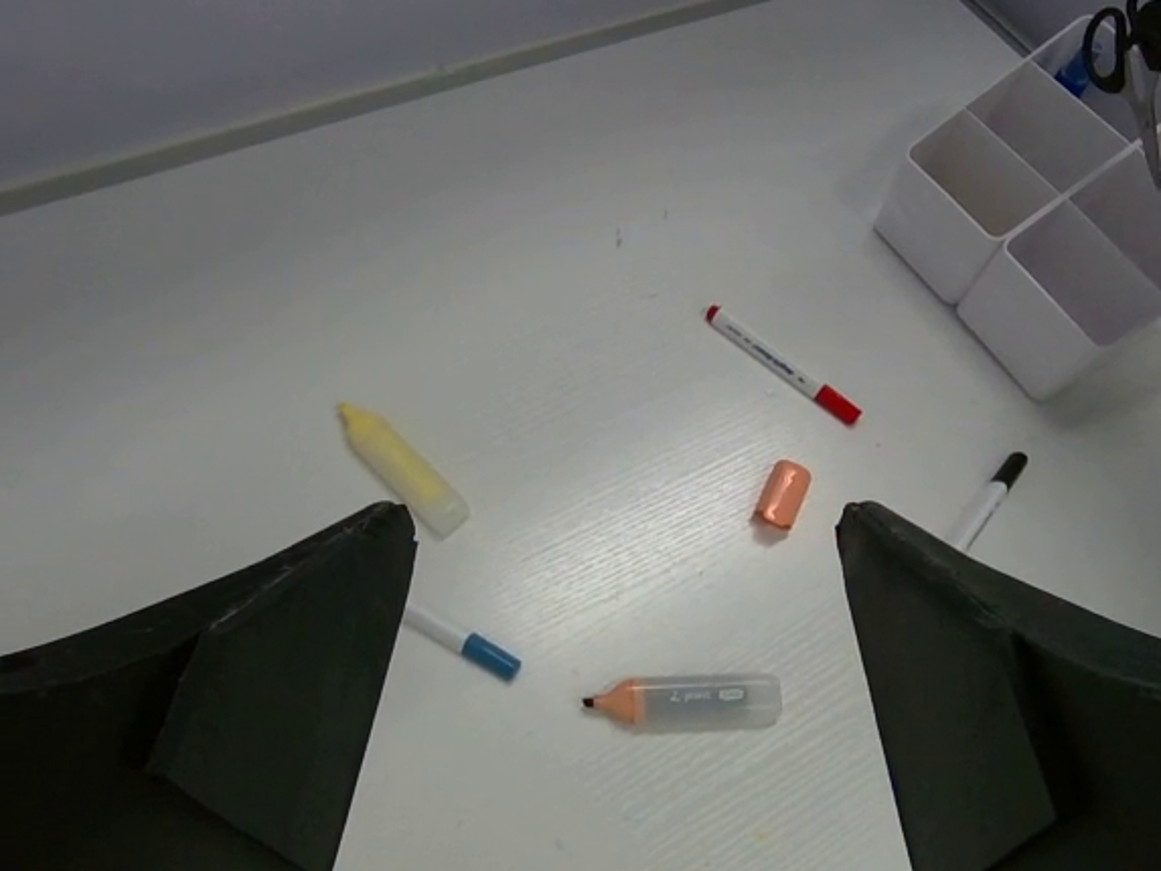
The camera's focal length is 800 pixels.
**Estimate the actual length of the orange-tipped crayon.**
10.3 centimetres

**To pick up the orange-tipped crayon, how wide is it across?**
2.8 centimetres

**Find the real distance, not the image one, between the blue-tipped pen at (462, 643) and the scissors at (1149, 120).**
49.0 centimetres

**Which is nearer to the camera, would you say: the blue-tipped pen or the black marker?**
the blue-tipped pen

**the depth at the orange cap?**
46.4 centimetres

